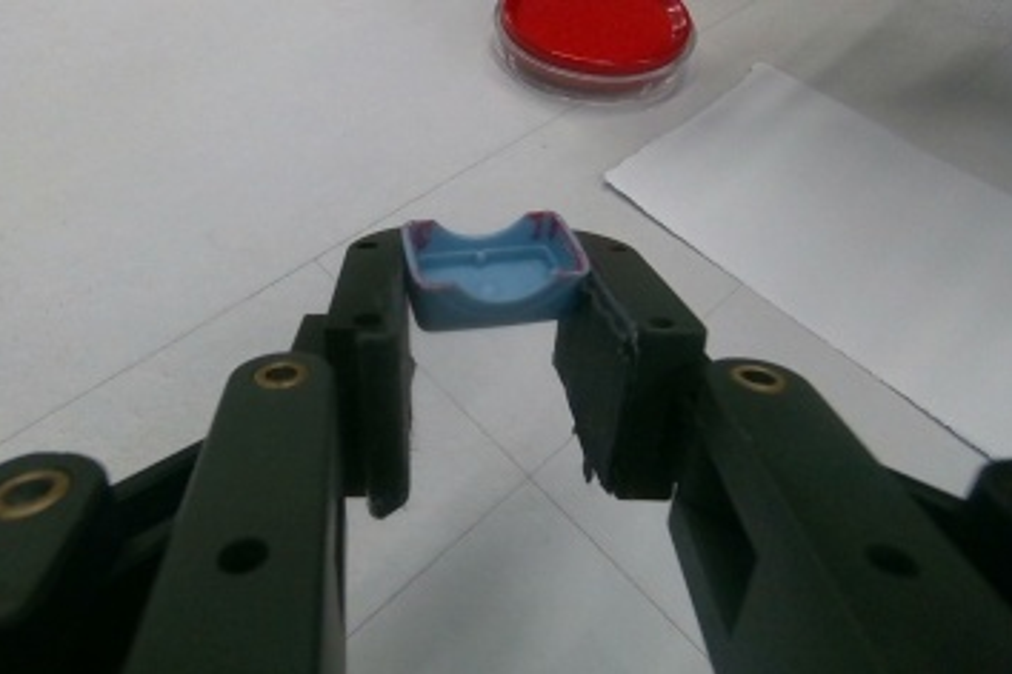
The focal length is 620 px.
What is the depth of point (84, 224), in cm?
19.5
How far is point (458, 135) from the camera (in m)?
0.225
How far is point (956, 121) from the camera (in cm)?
23.9
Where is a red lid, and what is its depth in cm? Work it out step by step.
Location: (593, 35)
Endpoints: (510, 38), (690, 38)
Size in pixels = 690 - 510 = 180 px
True size ≈ 7.1 cm
Distance from the camera = focal length · true size / size in pixels = 620 · 7.1 / 180 = 24.5 cm
